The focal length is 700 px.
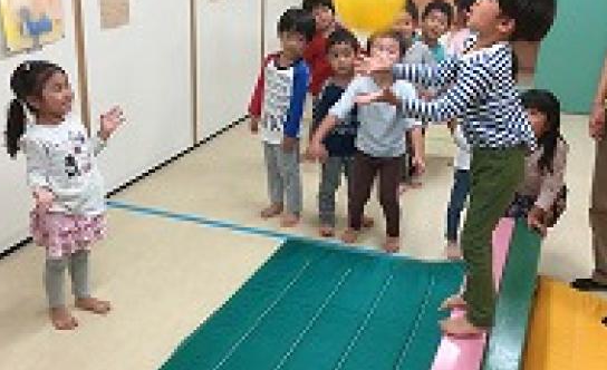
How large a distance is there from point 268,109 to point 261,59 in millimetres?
2341

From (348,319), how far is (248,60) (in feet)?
10.9

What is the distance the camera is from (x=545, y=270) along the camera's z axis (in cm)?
355

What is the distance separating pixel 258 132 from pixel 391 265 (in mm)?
1159

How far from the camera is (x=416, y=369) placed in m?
2.60

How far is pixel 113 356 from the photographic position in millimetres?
2664

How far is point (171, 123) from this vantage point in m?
4.78

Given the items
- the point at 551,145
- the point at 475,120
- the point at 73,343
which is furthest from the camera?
the point at 551,145

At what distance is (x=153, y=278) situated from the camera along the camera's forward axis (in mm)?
3250

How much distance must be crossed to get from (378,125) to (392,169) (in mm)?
252

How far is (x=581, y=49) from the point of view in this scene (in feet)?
21.3

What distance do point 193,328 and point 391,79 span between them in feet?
4.23

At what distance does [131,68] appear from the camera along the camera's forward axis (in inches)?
167

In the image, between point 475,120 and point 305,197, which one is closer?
point 475,120

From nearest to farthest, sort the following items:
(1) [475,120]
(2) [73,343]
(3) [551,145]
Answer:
(1) [475,120] → (2) [73,343] → (3) [551,145]

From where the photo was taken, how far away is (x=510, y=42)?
7.55 ft

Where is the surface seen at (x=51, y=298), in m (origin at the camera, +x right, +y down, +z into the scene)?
(-1.02, 0.46, 2.86)

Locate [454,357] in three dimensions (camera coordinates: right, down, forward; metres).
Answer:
(0.55, 0.63, 2.57)

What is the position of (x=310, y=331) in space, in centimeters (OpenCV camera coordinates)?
(3, 59, 283)

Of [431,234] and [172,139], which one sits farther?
[172,139]

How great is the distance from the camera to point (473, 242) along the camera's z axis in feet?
8.01

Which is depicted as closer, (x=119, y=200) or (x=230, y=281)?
(x=230, y=281)

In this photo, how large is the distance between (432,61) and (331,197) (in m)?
0.93
